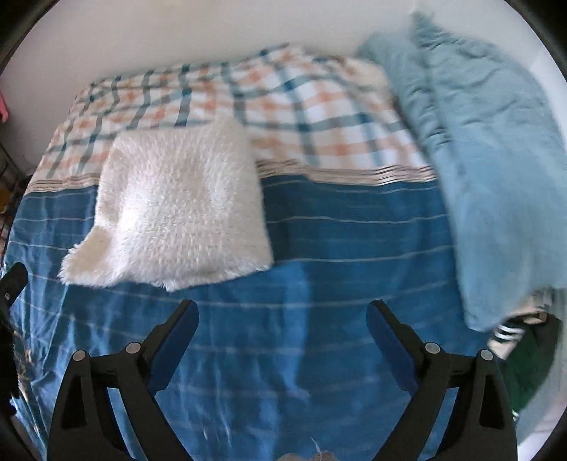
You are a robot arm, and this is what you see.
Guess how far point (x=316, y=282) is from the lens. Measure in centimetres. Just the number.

40.8

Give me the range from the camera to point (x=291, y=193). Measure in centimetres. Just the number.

47.9

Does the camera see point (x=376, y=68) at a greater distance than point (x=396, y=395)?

Yes.

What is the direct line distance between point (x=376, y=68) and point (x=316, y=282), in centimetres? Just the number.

87.7

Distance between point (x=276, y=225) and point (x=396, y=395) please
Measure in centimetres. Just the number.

45.7

